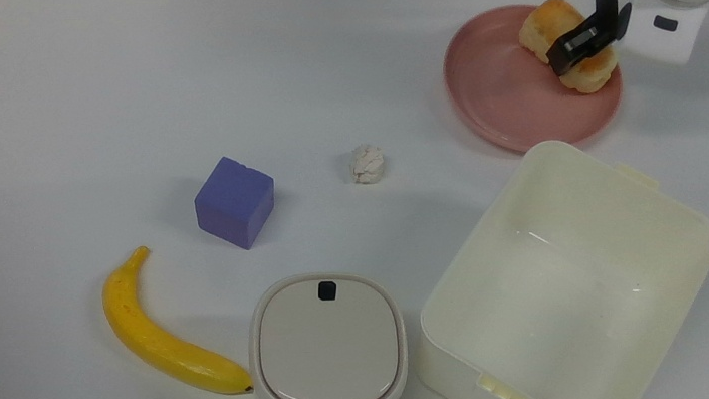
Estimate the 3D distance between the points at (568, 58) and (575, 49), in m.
0.01
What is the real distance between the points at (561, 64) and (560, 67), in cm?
0.8
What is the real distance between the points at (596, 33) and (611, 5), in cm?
4.5
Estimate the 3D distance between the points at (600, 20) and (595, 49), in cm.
5.2
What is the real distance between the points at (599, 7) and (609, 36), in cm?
4.5
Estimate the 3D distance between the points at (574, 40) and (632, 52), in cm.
10.7
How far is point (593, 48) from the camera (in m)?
0.94
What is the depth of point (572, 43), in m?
0.90
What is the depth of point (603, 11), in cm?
87.5
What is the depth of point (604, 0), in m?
0.87
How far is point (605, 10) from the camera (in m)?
0.87
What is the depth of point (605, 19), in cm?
87.7
